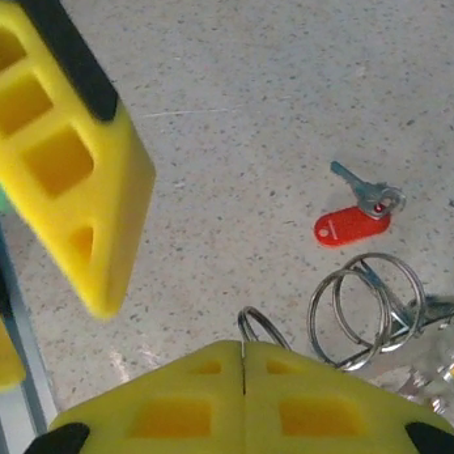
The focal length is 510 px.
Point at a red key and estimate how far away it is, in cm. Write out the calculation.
Position in the image: (344, 227)
Endpoints: (346, 208), (356, 240)
Span in the image = sqrt((356 - 346)^2 + (240 - 208)^2) = 34 px
True span: about 2.2 cm
Depth = focal length * true span / span in the image = 510 * 2.2 / 34 = 33.0 cm
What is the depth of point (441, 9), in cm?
38.2
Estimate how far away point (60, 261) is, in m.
0.09
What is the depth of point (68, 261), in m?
0.09
